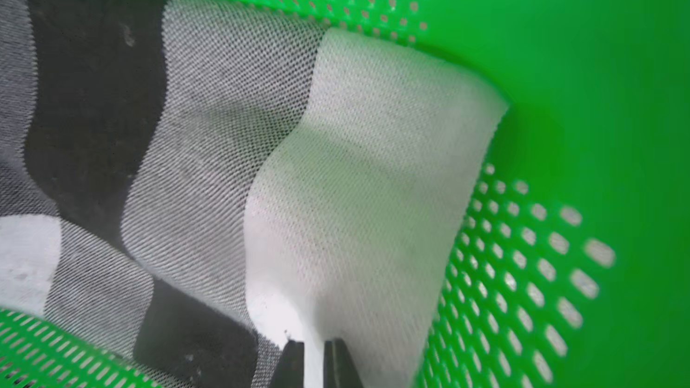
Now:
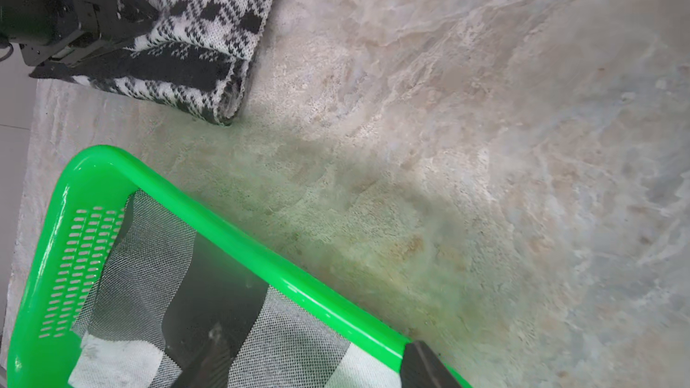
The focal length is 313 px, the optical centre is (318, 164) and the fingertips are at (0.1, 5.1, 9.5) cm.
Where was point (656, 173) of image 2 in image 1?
out of view
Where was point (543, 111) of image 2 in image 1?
out of view
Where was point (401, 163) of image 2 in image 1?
out of view
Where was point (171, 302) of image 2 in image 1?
[30, 128]
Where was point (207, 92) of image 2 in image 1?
out of view
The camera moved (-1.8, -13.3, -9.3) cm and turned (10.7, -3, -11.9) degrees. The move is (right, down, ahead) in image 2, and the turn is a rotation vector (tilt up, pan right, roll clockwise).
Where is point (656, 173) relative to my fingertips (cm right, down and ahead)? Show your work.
Match in image 1: out of view, so can't triangulate
Depth by eye ≈ 19.3 cm
Right of the camera = (x - centre x) · depth / focal length = (656 - 318) · 19.3 / 313 = 20.8 cm
Down from the camera = (y - centre y) · depth / focal length = (173 - 164) · 19.3 / 313 = 0.6 cm
Offset = (right, down, depth) - fingertips = (20.8, 0.6, 19.3) - (0.1, 5.1, 9.5) = (20.7, -4.5, 9.8) cm
Is that point where the fingertips would close? no
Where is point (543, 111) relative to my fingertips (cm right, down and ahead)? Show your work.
Match in image 1: out of view, so can't triangulate
Depth by eye ≈ 21.8 cm
Right of the camera ≈ 15.7 cm
Down from the camera ≈ -3.5 cm
Offset = (right, down, depth) - fingertips = (15.7, -3.5, 21.8) - (0.1, 5.1, 9.5) = (15.6, -8.6, 12.3) cm
Is that point where the fingertips would close? no
